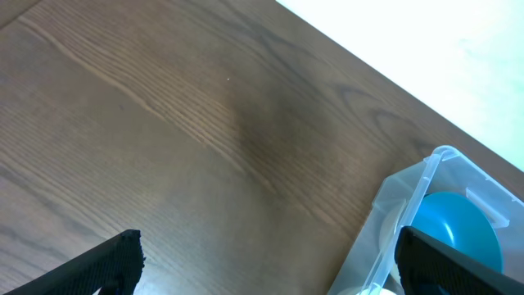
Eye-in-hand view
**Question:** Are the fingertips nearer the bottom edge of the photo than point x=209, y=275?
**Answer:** no

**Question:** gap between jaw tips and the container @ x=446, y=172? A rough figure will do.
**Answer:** roughly 42 cm

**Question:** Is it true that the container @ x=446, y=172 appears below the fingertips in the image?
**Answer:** no

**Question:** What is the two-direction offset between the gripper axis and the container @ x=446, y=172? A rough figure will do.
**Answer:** right: 28 cm, down: 14 cm

